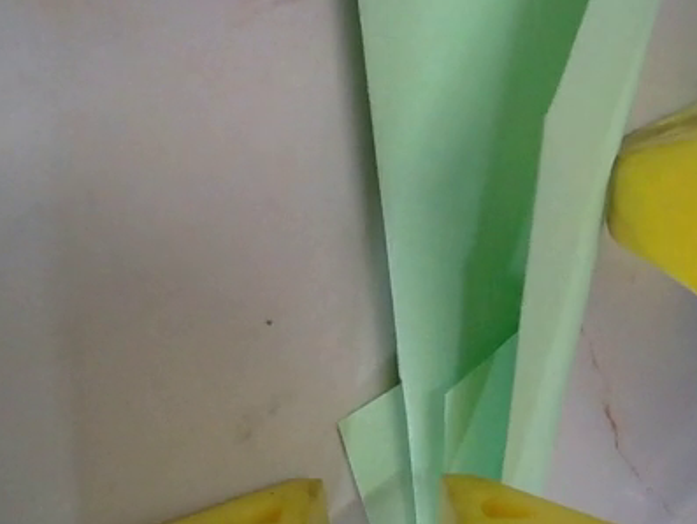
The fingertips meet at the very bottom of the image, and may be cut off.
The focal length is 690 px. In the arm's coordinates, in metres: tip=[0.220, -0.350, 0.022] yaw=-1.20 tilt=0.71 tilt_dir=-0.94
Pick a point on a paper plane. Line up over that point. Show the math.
Paper plane: pixel (462, 95)
Where the gripper would land: (356, 494)
Offset right in the image ≈ 0.017 m
Offset up in the image ≈ 0.054 m
Image right, in the arm's axes = (cos(yaw), sin(yaw)) = (cos(-1.20), sin(-1.20)) = (0.362, -0.932)
Image up, in the arm's axes = (-sin(yaw), cos(yaw)) = (0.932, 0.362)
Move = offset right · image right + offset up · image up = 0.017 · (0.362, -0.932) + 0.054 · (0.932, 0.362) = (0.056, 0.004) m
Goal = tip + move = (0.220, -0.350) + (0.056, 0.004) = (0.276, -0.346) m
Length of the move = √(0.056² + 0.004²) = 0.056 m
Lined up before the move (within 0.02 m)? 0.056 ≥ 0.02, so no
